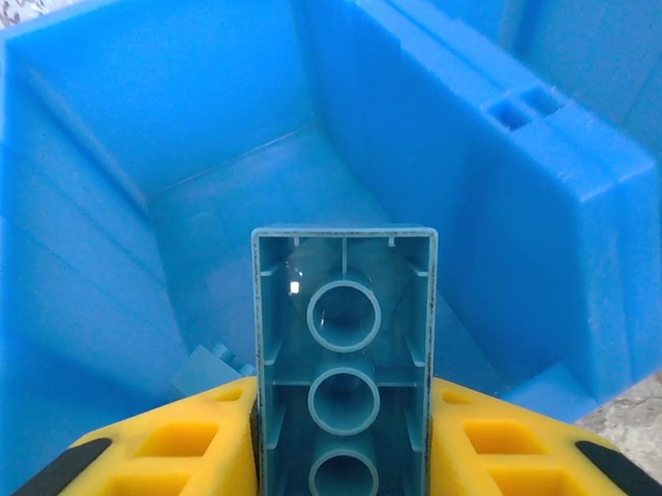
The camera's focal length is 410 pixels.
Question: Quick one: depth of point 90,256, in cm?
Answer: 15.5

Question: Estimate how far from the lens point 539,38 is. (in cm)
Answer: 26.5

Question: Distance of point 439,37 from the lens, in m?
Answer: 0.128

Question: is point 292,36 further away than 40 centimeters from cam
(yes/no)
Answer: No

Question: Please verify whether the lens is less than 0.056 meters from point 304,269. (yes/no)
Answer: No

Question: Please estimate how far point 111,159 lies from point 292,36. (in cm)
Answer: 12.5

